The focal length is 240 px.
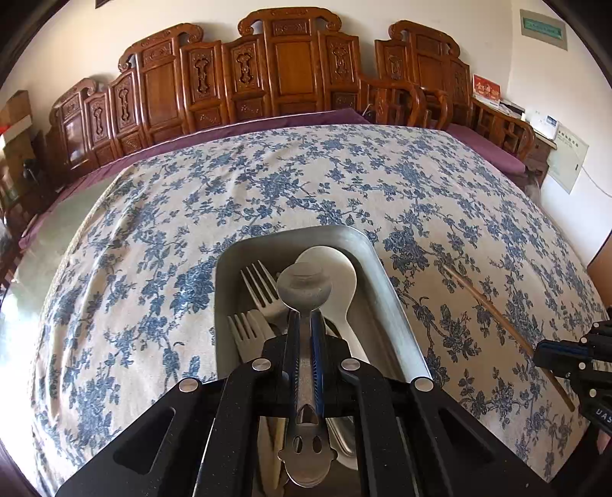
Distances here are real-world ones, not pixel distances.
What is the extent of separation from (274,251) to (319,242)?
4.1 centimetres

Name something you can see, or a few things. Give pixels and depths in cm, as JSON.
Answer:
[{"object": "forks", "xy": [260, 291], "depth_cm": 20.4}, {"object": "open tin", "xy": [394, 306], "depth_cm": 15.1}, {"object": "white spoon", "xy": [340, 279], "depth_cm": 19.7}, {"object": "cloth", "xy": [153, 237], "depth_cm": 27.8}, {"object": "chopstick", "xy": [486, 302], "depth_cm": 19.6}, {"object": "steel spoon", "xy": [304, 293], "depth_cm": 13.9}]

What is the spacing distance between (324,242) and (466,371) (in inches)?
6.93

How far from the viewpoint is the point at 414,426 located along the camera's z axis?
54 millimetres

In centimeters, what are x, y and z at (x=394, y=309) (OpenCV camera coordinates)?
(6.1, 3.4, 15.1)

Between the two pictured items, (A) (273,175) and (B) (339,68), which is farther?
(B) (339,68)

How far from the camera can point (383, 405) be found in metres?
0.058

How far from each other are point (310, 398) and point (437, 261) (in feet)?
0.737

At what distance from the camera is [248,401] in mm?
62

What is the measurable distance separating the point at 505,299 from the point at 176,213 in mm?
455

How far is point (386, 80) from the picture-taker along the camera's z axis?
0.700 meters

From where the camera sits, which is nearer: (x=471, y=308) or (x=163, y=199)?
(x=471, y=308)

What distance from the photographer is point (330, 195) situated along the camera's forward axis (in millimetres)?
316

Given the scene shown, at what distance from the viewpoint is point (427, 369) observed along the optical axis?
0.114m

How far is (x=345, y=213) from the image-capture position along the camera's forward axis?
0.960 feet

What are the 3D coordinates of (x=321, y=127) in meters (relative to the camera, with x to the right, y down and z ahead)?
(0.041, -0.335, 0.528)

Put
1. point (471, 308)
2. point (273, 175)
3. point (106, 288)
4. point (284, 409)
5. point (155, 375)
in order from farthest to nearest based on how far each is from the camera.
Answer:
point (273, 175) > point (106, 288) > point (471, 308) > point (155, 375) > point (284, 409)

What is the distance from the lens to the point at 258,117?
1.015 m
